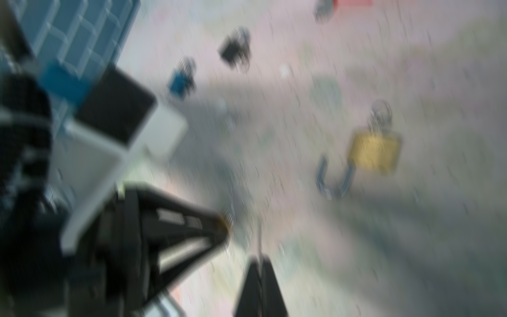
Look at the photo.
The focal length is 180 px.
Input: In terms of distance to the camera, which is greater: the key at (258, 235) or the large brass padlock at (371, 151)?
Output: key
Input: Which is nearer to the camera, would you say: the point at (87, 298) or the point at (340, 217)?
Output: point at (87, 298)
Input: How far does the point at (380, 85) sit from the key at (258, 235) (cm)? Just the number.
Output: 18.3
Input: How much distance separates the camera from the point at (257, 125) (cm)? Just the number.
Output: 22.6
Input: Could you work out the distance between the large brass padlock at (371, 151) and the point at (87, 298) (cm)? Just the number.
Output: 20.0
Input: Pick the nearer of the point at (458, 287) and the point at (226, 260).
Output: point at (458, 287)
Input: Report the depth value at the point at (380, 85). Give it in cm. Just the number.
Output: 16.9
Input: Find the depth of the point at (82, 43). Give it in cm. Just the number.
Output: 50.6
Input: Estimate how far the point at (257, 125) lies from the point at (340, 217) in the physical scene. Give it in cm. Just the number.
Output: 13.5
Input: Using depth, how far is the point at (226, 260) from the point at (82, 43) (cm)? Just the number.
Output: 69.8
